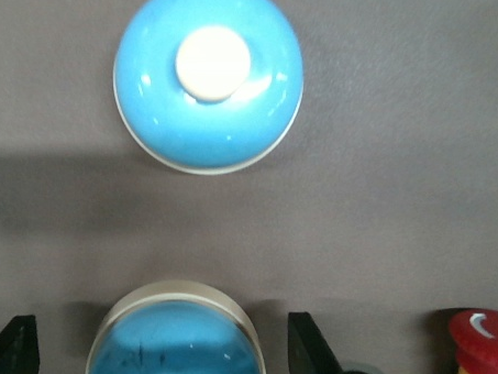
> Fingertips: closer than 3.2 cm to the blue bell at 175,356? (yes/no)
no
